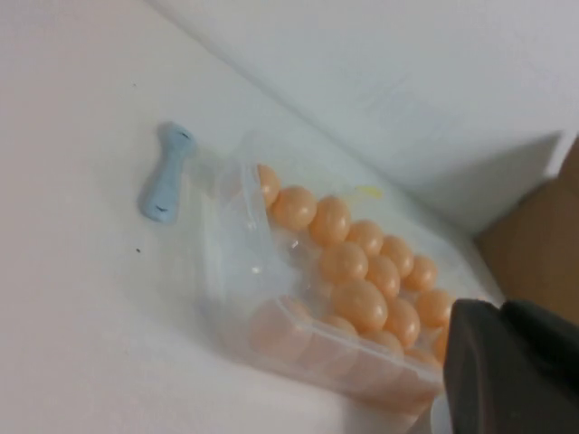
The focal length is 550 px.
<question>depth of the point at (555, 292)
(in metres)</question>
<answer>0.786 metres.</answer>
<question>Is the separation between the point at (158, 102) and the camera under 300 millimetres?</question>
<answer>No.</answer>
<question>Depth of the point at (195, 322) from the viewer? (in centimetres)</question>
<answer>36.2 centimetres.</answer>
